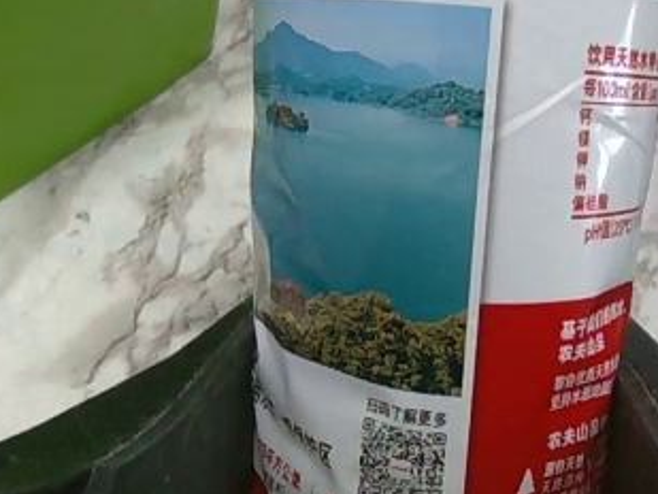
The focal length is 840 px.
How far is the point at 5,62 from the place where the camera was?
16.22 inches

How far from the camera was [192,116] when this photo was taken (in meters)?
0.532

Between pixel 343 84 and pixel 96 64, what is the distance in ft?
1.340

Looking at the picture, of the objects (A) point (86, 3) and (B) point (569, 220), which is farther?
(A) point (86, 3)

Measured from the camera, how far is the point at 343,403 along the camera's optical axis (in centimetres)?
10.0

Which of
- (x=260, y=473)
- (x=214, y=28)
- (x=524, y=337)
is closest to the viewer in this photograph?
(x=524, y=337)

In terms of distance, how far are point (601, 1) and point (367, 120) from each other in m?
0.028

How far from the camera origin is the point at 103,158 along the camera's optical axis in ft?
1.631

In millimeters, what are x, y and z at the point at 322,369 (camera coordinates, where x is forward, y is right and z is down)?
(100, 0, 14)

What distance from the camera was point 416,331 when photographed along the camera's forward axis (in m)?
0.094

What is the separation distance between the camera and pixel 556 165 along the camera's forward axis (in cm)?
8.9

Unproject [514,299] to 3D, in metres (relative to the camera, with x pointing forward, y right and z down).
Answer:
(0.092, 0.021, 0.006)

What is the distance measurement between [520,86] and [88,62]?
0.414 meters

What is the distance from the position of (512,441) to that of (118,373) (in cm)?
33.3

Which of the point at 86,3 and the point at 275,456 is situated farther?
the point at 86,3

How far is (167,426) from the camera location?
93 mm

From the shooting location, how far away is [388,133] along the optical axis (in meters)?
0.090

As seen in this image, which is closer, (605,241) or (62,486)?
(62,486)

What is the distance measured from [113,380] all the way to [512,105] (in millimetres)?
345

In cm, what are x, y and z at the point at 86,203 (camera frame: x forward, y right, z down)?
(47.3, -12.8, -2.4)

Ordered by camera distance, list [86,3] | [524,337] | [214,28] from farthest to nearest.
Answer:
[214,28] > [86,3] > [524,337]

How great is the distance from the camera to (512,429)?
0.096m

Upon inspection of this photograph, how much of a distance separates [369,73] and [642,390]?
48 mm
